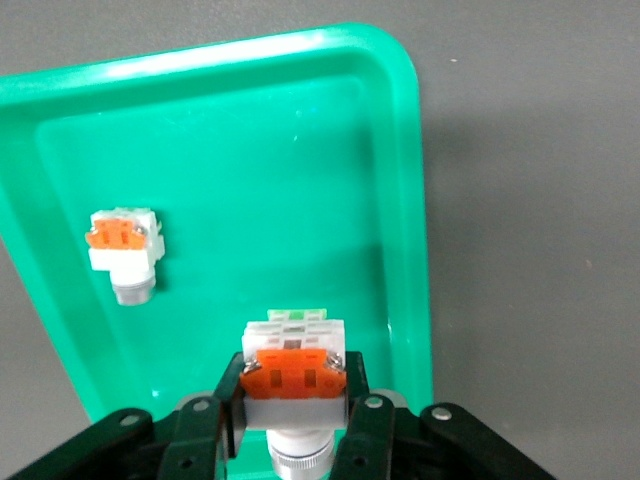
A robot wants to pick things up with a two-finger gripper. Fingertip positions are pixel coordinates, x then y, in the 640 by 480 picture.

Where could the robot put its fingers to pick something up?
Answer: [[71, 233], [193, 226]]

